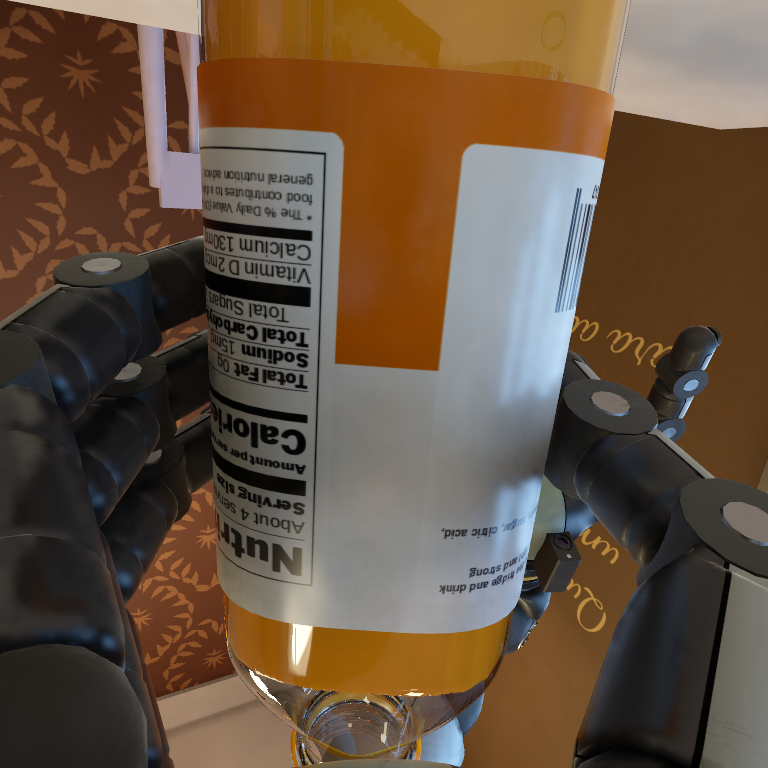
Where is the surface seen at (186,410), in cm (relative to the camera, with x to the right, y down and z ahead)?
(-4.4, 0.6, 11.9)

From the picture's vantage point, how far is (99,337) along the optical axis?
0.086 meters

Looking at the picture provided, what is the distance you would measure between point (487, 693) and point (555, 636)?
467 millimetres

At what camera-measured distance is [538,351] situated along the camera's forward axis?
0.094 meters

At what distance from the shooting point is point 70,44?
55.60 inches

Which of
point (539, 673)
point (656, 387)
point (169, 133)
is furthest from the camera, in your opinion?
point (169, 133)

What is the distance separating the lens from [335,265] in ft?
0.283

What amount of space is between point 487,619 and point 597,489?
3.7 cm

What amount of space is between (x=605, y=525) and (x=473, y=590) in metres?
0.029

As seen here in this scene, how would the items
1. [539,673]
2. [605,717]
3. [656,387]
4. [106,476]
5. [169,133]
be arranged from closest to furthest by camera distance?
[605,717], [106,476], [656,387], [539,673], [169,133]

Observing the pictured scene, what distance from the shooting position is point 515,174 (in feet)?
0.269

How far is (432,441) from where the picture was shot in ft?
0.316

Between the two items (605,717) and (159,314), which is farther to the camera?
(159,314)

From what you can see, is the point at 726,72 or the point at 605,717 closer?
the point at 605,717

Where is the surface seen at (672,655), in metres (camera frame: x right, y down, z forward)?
(0.036, 0.034, 0.067)

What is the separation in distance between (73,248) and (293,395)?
176.9 cm

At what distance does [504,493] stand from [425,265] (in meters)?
0.046

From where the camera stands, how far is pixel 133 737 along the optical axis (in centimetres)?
4.1

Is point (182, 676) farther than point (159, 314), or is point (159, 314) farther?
point (182, 676)

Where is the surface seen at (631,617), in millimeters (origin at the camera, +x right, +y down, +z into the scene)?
(36, 34, 77)

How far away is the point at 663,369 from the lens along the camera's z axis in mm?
300

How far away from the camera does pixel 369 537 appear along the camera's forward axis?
103mm

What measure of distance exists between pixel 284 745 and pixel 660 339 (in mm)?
2165
